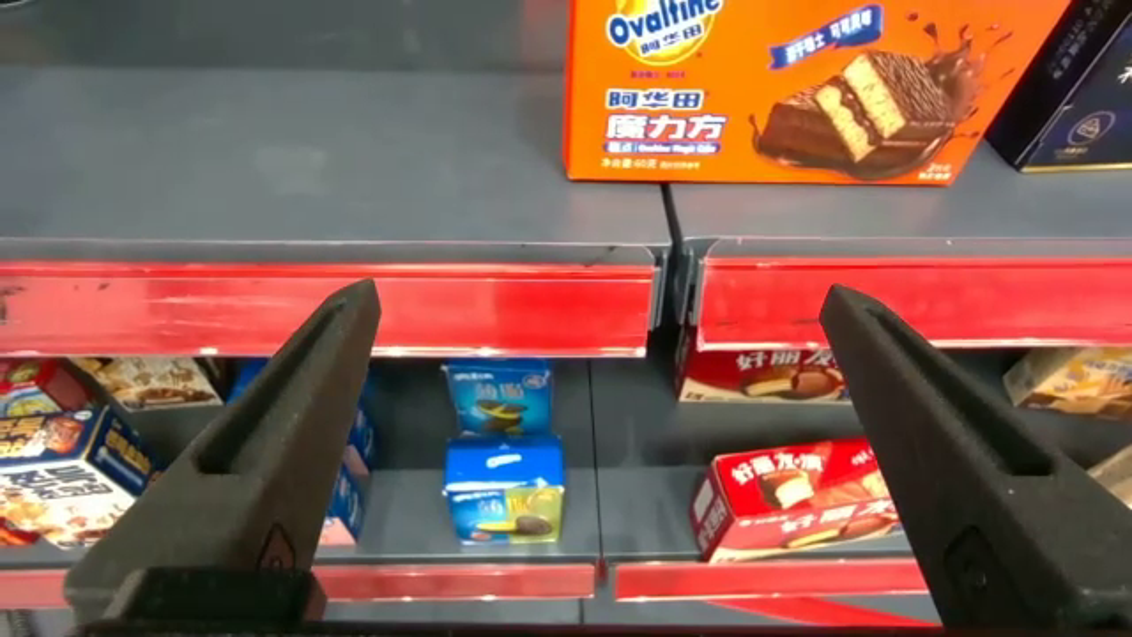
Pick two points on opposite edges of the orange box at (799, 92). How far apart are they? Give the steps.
True size: about 17.9 cm
Endpoints: (566, 92), (1009, 92)
Apparent size = 1009 - 566 = 443 px
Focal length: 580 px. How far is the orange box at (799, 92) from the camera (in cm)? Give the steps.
Depth = focal length * true size / apparent size = 580 * 17.9 / 443 = 23.4 cm
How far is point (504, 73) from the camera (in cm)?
32.5
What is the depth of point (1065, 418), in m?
0.670
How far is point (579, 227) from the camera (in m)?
0.247
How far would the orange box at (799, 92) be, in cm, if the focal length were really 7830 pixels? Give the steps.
Depth = focal length * true size / apparent size = 7830 * 17.9 / 443 = 316.4 cm
